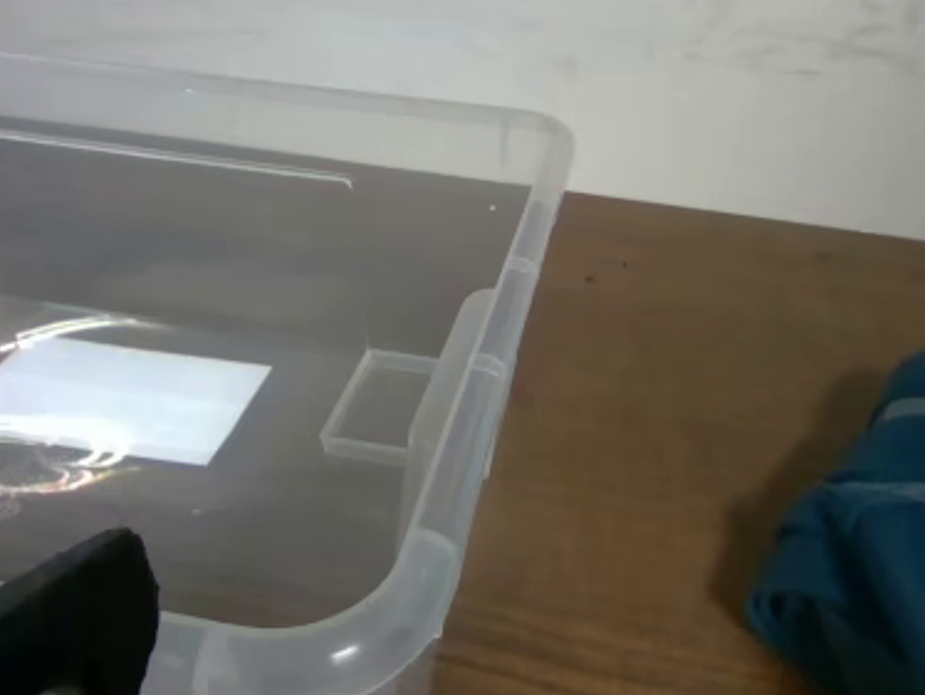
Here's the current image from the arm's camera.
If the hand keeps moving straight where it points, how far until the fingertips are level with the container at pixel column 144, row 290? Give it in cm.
Approx. 30.7 cm
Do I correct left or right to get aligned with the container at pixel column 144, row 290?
Left
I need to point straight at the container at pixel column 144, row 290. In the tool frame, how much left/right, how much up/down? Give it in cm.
Left by 20.9 cm / down by 10.9 cm
